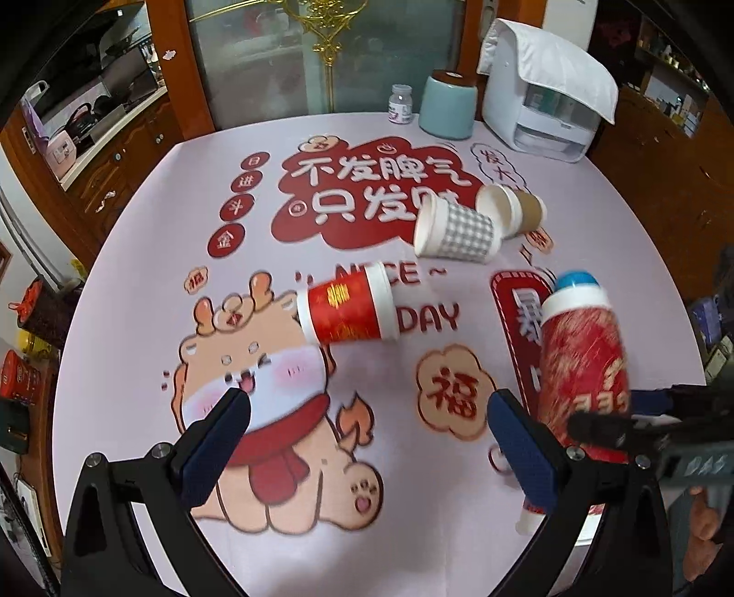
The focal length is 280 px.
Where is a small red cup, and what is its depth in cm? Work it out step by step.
Location: (349, 312)
Edges: (300, 322), (393, 298)
Size in the image = √((393 - 300)² + (322 - 298)²) = 96 px
Physical size ≈ 7.8 cm
Depth = focal length · physical size / size in the image = 280 · 7.8 / 96 = 22.8 cm
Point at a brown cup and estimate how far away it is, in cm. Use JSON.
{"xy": [514, 211], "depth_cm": 29.0}
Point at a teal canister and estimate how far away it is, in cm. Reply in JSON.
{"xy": [447, 110], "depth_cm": 42.3}
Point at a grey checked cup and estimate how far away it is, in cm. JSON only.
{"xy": [454, 234], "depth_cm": 27.6}
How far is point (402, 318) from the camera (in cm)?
28.7
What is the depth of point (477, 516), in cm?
19.0
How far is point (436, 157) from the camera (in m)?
0.442
